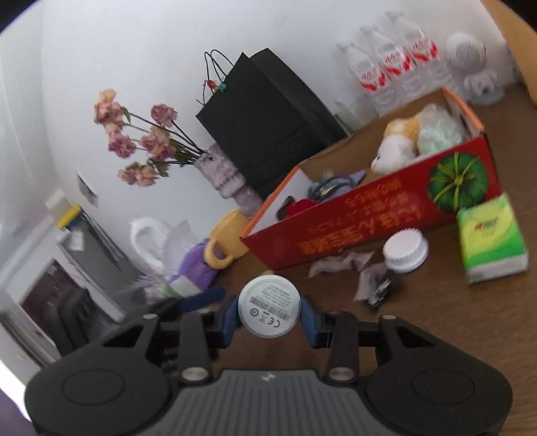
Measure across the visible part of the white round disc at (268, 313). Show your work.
Physical span ≈ 3.4 cm
Opposite edges: (267, 338), (270, 274)
Span in pixels = √((270 - 267)² + (338 - 274)²) = 64 px
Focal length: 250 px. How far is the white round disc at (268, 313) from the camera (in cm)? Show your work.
Distance = focal length · physical span / span in pixels = 250 · 3.4 / 64 = 13.3 cm
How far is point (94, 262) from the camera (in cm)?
231.8
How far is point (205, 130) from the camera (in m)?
0.726
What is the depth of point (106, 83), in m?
0.749
